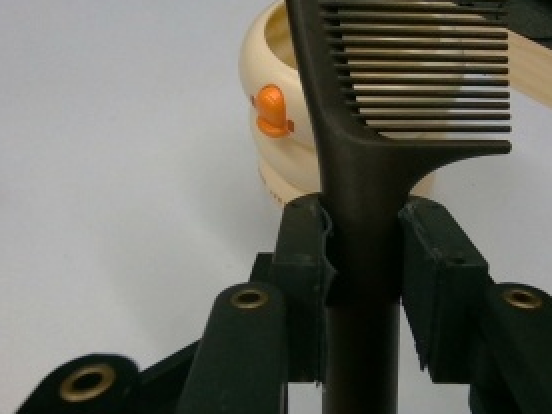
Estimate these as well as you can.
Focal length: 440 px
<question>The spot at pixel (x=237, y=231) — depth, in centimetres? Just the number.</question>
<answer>25.0</answer>
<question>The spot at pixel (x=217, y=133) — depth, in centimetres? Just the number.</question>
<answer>29.9</answer>
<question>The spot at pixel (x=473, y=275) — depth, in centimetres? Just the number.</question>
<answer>7.1</answer>
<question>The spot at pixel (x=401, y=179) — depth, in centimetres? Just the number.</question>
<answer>9.3</answer>
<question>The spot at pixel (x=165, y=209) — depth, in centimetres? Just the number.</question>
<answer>26.5</answer>
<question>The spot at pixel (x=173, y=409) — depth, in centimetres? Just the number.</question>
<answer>6.8</answer>
